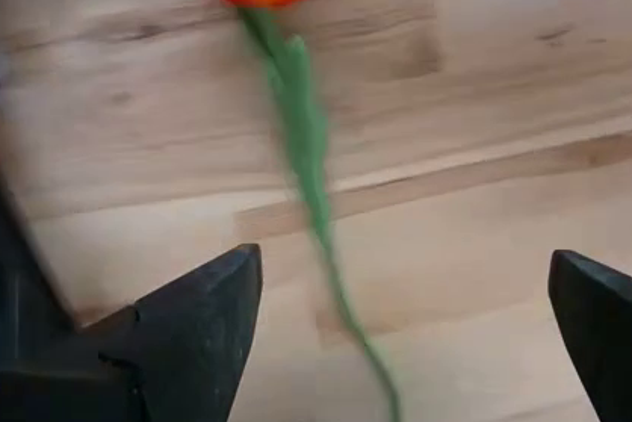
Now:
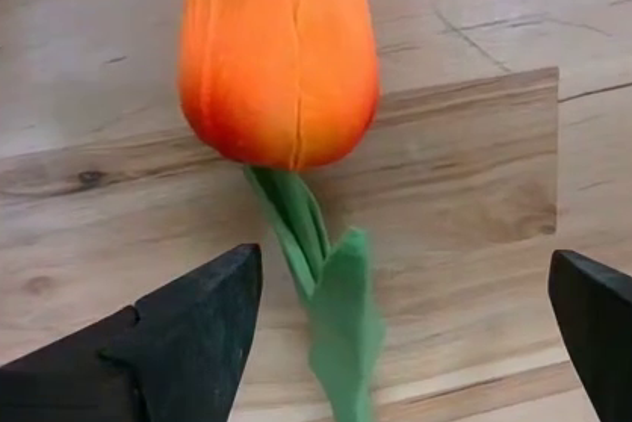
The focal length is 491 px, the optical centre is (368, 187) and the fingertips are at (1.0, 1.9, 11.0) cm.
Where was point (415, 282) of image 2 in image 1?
[350, 104]
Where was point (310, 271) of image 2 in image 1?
[279, 85]
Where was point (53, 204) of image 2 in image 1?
[127, 46]
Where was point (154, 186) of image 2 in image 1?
[188, 34]
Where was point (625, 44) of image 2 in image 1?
out of view
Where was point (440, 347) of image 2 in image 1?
[369, 151]
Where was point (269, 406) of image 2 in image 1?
[262, 188]
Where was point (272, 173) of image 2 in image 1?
[254, 18]
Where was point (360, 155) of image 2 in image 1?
[307, 15]
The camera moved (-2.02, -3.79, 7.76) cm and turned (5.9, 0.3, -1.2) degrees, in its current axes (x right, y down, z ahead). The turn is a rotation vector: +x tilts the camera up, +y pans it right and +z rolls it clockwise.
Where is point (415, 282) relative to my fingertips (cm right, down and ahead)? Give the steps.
Match in image 1: (350, 104)
Lens distortion: small
Corrected for the turn = (350, 104) rotated by (-5.9, -0.3, 1.2) degrees = (349, 155)
Parallax in y = 155 - 282 = -127 px
Pixels from centre = 155 - 187 = -32 px
Depth = (focal length * move down - pixels from centre * move ahead) / parallax = (491 * (-3.79) - (-32) * 7.76) / (-127) = (-1860.89 - (-248.32)) / (-127) = -1612.57 / (-127) = 12.7 cm
Right of the camera = (x - centre x) * depth / focal length = (415 - 368) * 12.7 / 491 = 1.2 cm
Down from the camera = (y - centre y) * depth / focal length = (282 - 187) * 12.7 / 491 = 2.5 cm
Offset = (right, down, depth) - fingertips = (1.2, 2.5, 12.7) - (1.0, 1.9, 11.0) = (0.2, 0.6, 1.7) cm
If I closed now, would that point be between the fingertips? maybe
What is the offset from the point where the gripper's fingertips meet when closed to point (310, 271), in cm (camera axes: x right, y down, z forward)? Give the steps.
Match in image 1: (279, 85)
Lens distortion: small
Corrected for the turn = (279, 85) rotated by (-5.9, -0.3, 1.2) degrees = (279, 135)
Parallax in y = 135 - 271 = -136 px
Pixels from centre = 135 - 187 = -52 px
Depth = (focal length * move down - pixels from centre * move ahead) / parallax = (491 * (-3.79) - (-52) * 7.76) / (-136) = (-1860.89 - (-403.52)) / (-136) = -1457.37 / (-136) = 10.7 cm
Right of the camera = (x - centre x) * depth / focal length = (310 - 368) * 10.7 / 491 = -1.3 cm
Down from the camera = (y - centre y) * depth / focal length = (271 - 187) * 10.7 / 491 = 1.8 cm
Offset = (right, down, depth) - fingertips = (-1.3, 1.8, 10.7) - (1.0, 1.9, 11.0) = (-2.3, -0.1, -0.3) cm
If I closed now, would that point be between the fingertips? maybe
